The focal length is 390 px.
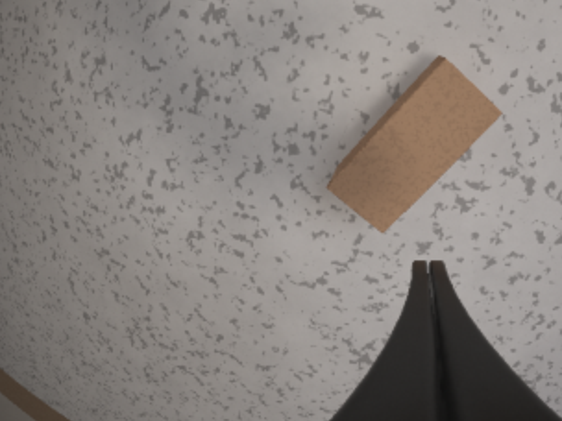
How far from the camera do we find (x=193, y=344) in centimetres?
47.2

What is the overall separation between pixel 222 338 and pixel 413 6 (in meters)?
0.401

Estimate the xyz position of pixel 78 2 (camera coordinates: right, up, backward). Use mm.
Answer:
(-224, 196, -331)

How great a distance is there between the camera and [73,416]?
0.762m

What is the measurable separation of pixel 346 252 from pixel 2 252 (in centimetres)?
57.7

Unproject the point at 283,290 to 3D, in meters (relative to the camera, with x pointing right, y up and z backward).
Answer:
(0.001, -0.080, -0.389)

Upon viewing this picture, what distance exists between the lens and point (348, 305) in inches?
14.78

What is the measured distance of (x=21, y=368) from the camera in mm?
754

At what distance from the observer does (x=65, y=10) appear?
13.35 inches

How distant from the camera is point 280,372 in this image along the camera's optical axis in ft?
1.472

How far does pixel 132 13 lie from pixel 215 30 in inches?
3.69

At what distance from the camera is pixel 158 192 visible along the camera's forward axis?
0.386 metres

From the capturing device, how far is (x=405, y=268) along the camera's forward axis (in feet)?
1.114

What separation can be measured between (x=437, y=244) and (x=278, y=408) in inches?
12.83
